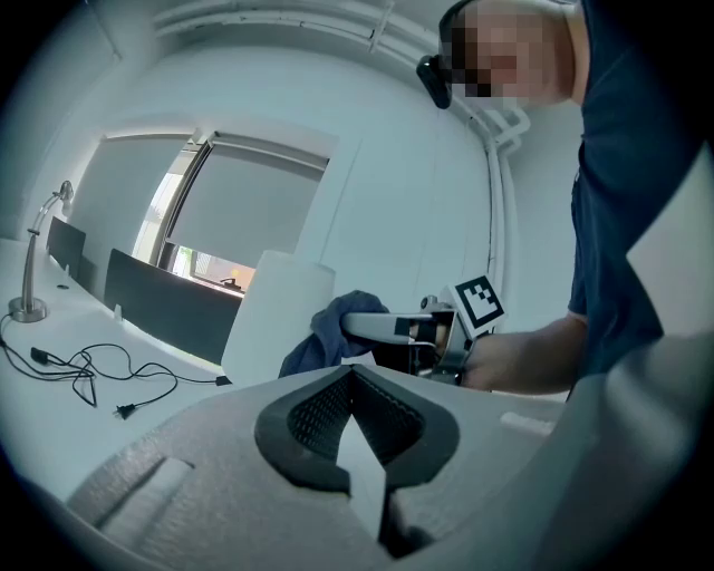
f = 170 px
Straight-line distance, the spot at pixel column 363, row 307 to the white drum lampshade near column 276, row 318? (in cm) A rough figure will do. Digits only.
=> 11
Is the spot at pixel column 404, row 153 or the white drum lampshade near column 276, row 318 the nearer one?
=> white drum lampshade near column 276, row 318
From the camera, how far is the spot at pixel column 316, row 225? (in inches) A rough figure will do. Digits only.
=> 24
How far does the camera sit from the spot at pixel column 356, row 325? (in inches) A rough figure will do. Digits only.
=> 7
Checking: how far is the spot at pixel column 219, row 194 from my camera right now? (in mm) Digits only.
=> 668
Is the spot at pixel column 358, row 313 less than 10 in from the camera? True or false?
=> true
